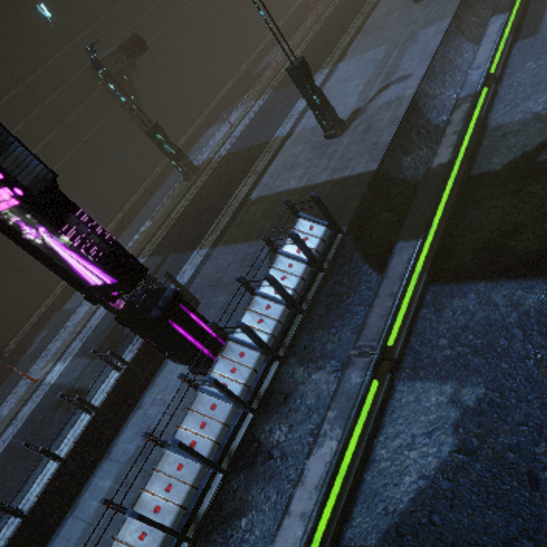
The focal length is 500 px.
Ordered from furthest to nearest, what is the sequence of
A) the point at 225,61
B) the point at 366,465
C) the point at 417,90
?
the point at 225,61 → the point at 417,90 → the point at 366,465

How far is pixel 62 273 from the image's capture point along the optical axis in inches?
405

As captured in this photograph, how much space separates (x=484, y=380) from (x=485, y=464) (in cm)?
152

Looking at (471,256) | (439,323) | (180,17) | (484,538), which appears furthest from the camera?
(180,17)

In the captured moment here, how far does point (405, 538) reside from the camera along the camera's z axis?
7220 mm

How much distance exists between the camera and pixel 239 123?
75.3 feet

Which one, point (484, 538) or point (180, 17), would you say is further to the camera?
point (180, 17)

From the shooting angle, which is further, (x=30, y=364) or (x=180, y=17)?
(x=180, y=17)

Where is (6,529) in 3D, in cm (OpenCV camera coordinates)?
(-597, 587, 1198)

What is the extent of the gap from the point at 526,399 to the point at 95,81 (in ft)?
74.5

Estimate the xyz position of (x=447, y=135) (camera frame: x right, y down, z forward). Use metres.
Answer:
(4.64, -3.64, 12.81)

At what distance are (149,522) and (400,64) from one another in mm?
15533

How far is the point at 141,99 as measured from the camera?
83.2 feet

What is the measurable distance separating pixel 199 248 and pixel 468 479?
1122 centimetres

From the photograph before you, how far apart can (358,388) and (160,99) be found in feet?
71.0

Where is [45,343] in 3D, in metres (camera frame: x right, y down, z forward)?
(-7.74, 2.49, 18.43)

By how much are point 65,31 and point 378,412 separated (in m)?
22.1

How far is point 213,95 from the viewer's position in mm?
28676

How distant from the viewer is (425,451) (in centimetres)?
798

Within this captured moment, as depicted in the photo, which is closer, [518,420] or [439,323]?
[518,420]

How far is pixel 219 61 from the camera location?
29.2m

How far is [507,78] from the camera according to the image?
14360mm

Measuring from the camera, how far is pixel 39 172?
8066mm
